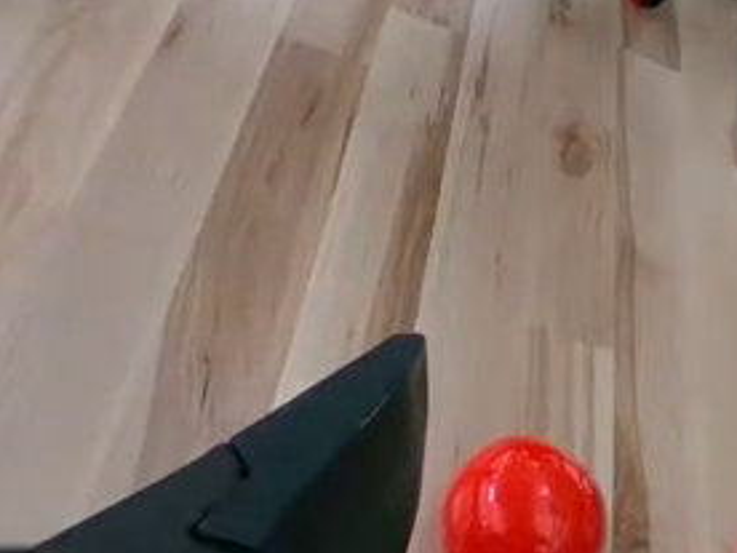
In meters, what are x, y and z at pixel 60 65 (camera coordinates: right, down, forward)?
(-0.120, -0.085, 0.375)

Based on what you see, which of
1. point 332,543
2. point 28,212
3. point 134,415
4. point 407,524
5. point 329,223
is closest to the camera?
point 332,543

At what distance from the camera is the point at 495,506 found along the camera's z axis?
28.0cm

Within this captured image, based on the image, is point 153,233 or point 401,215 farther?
point 401,215

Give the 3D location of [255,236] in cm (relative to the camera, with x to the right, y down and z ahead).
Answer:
(-4.2, -1.6, 35.4)

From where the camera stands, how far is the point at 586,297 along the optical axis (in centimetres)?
38.6

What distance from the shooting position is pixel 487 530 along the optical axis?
0.28 m

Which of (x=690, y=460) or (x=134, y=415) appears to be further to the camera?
(x=690, y=460)

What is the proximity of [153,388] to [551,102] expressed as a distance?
25.0cm

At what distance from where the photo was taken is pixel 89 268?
33.0 centimetres

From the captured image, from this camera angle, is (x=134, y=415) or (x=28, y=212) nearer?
(x=134, y=415)

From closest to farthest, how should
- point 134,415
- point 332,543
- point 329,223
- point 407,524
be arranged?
point 332,543 → point 407,524 → point 134,415 → point 329,223

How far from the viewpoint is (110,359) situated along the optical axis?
31.4 centimetres

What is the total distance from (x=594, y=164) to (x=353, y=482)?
1.240 feet

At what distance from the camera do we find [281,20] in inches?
16.68

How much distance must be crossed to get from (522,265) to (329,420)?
1.026 ft

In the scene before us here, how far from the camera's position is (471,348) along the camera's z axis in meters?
0.36

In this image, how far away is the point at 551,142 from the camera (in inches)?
16.96

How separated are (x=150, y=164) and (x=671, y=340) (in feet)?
0.78

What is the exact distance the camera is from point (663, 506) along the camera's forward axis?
0.34 meters

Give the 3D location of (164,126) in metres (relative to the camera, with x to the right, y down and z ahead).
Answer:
(-0.080, -0.061, 0.372)

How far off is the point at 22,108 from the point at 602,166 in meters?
0.26

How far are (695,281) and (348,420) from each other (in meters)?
0.37
